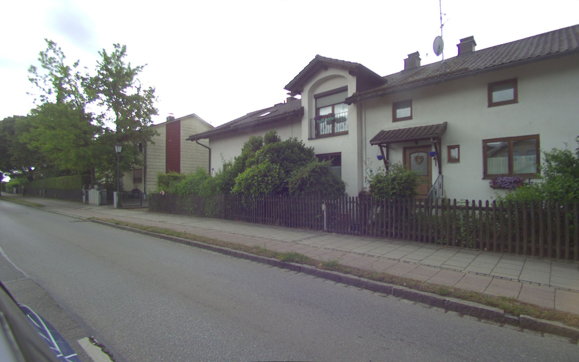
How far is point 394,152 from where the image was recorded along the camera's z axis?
11.8 m

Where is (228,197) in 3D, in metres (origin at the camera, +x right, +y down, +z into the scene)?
(-2.35, 0.72, 12.48)

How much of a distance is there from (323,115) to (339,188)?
16.9 feet

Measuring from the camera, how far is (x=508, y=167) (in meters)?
9.52

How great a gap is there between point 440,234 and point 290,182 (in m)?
4.69

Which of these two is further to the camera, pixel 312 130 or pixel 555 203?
pixel 312 130

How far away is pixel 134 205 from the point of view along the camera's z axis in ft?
77.6

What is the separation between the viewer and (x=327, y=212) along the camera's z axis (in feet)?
28.9

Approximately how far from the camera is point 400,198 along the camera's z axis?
7154 mm

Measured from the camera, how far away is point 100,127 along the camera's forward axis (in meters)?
24.7

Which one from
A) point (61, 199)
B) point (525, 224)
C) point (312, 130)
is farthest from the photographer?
point (61, 199)

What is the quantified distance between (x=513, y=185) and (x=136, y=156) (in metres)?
25.7

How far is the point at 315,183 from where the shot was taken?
9370mm

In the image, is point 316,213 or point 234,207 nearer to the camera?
point 316,213

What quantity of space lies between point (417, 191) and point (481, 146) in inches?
171

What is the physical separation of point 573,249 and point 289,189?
25.0 ft

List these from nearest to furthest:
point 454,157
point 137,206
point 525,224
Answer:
point 525,224
point 454,157
point 137,206

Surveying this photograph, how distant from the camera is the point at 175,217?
13851 millimetres

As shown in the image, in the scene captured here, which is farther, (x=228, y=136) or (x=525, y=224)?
(x=228, y=136)

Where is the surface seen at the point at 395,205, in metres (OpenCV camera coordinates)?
(2.67, 0.60, 7.30)

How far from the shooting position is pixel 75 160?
2208cm

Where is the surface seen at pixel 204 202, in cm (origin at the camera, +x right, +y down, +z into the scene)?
(-345, 94, 1295)

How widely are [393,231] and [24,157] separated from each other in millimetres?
50662
